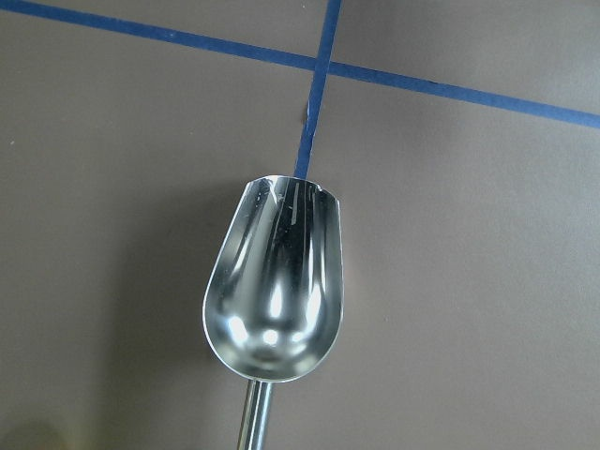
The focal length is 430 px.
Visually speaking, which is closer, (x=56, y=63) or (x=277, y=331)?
(x=277, y=331)

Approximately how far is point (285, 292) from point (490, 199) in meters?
0.180

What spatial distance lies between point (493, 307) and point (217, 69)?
11.43 inches

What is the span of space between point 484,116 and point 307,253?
0.587 ft

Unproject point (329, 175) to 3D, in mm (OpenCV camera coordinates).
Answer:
(23, -38, 345)

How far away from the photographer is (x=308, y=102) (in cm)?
34.2

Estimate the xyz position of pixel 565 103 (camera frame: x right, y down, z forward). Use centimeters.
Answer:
(21.2, -9.6, 34.6)

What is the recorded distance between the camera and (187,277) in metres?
0.344

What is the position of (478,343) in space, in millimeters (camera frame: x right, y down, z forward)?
(144, 97, 352)

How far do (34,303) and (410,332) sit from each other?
0.986 ft

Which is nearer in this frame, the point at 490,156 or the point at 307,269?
the point at 307,269

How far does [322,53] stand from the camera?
341 millimetres

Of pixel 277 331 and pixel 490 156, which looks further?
pixel 490 156

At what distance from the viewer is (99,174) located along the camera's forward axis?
1.117 feet

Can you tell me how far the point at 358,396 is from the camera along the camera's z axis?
0.351m

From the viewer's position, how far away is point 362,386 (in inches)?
13.82

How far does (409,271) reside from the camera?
0.349 meters

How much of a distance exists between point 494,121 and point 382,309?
6.90 inches

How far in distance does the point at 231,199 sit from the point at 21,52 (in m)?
0.198

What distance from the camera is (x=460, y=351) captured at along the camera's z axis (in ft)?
1.154

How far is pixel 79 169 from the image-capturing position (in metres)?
0.340
